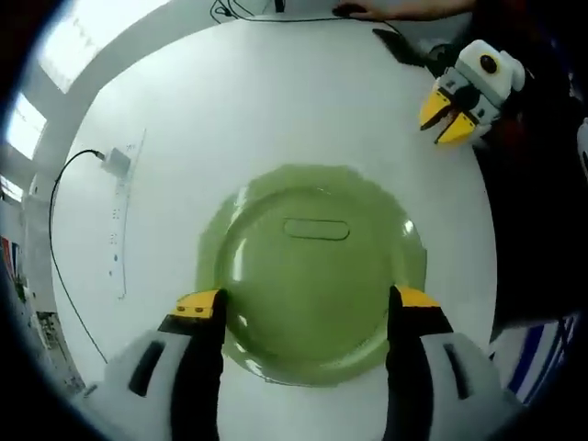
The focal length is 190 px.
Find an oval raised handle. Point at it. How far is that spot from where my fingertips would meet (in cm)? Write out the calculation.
Where the fingertips would meet: at (297, 288), depth ≈ 12.4 cm
Oval raised handle: at (316, 228), depth ≈ 12.3 cm
Ahead = object depth − fingertip depth = 12.3 − 12.4 = -0.1 cm
Right of the fingertips ≈ 1.2 cm
Down from the fingertips ≈ -4.1 cm
Straight-line distance = √(ahead² + right² + down²) = √((-0.1)² + 1.2² + (-4.1)²) = 4.3 cm
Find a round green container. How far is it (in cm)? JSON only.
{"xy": [311, 279], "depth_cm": 11.5}
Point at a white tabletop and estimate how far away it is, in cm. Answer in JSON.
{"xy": [276, 110], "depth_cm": 24.0}
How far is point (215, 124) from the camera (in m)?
0.240
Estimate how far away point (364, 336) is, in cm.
10.4
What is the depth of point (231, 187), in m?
0.214
